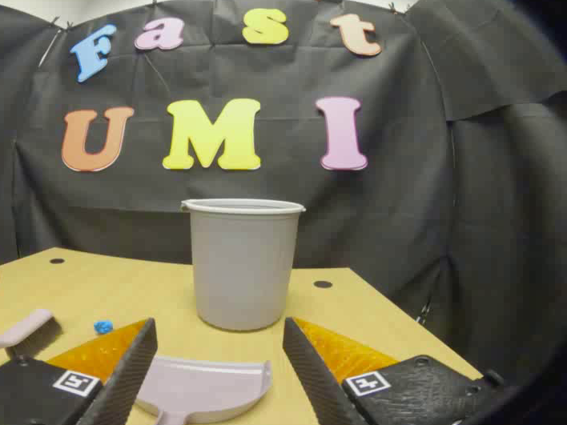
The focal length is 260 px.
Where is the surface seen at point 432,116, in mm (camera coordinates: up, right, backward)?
(422, 641, -858)

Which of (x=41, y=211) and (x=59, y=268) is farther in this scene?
(x=41, y=211)

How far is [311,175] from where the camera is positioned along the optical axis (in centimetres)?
88.0

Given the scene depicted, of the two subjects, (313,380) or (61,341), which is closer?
(313,380)

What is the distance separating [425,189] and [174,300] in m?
0.944

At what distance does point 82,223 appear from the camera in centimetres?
80.4

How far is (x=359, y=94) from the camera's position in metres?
0.836

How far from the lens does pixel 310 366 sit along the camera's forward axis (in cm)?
11.0

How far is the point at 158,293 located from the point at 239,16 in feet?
3.912

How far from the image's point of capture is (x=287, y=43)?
0.815 m

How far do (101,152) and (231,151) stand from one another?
517 mm

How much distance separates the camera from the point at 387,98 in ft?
2.780

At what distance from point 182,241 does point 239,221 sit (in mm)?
582

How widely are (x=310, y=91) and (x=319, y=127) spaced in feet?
0.532

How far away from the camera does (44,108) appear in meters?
0.705

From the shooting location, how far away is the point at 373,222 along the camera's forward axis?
3.008 ft

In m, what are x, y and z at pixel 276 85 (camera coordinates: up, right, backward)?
(0.522, -0.001, -0.836)

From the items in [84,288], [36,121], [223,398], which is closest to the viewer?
[223,398]

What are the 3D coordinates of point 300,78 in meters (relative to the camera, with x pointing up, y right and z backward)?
(0.559, 0.092, -0.839)

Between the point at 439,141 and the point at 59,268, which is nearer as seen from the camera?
the point at 59,268

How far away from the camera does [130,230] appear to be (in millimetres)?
833

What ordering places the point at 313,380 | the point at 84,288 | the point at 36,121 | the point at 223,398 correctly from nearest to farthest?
1. the point at 313,380
2. the point at 223,398
3. the point at 84,288
4. the point at 36,121

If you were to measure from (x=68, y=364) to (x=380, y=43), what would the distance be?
127.0 centimetres
